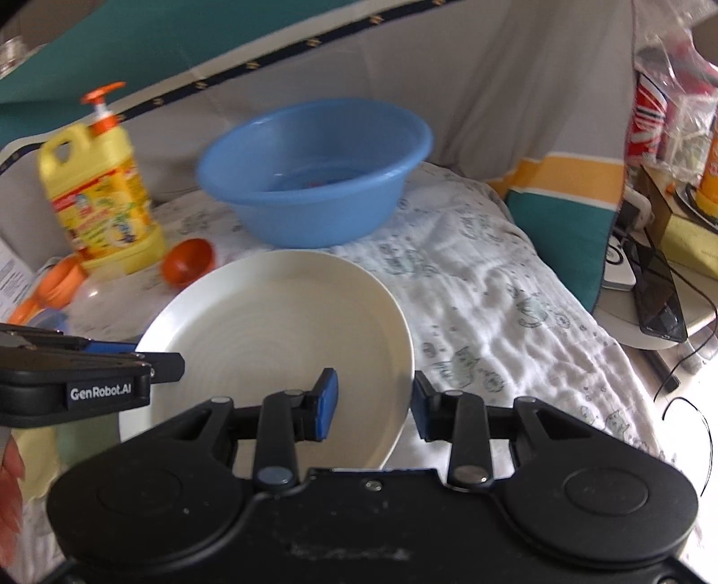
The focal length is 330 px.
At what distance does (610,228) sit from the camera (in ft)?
0.989

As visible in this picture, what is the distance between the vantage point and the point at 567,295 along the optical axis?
284mm

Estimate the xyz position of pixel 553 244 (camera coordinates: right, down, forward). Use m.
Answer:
(0.229, -0.066, 0.373)

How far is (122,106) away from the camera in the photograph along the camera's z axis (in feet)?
1.257

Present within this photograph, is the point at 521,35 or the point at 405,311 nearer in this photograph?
the point at 405,311

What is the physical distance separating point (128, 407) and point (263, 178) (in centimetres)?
39.3

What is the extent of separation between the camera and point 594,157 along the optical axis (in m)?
0.300

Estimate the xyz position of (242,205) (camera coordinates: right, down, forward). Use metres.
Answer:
(-0.117, -0.083, 0.279)

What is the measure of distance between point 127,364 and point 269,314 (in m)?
0.093

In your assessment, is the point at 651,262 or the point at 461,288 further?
the point at 651,262

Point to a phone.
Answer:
(660, 292)

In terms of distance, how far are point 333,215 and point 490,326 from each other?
17.5 centimetres

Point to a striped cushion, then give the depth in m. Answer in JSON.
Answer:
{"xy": [560, 197], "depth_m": 0.360}

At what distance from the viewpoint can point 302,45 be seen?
0.357 metres

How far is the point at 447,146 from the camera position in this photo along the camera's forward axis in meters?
0.479

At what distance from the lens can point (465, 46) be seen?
0.357 m

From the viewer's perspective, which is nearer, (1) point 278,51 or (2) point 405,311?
(2) point 405,311

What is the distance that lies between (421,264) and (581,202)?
217mm

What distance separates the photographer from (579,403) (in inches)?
7.72
